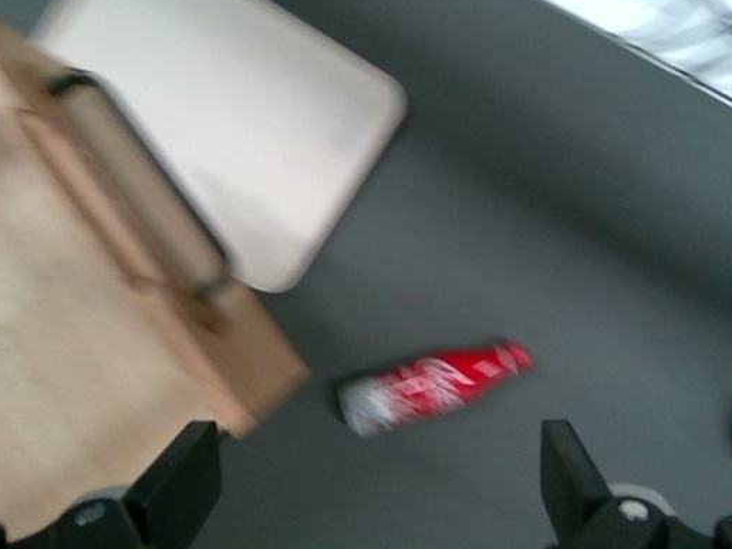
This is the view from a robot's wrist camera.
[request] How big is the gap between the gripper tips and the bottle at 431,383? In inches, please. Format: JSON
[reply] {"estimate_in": 16.3}
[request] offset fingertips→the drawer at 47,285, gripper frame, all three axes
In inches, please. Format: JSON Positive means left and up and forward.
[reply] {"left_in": 8.7, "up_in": 0.1, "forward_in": 7.5}
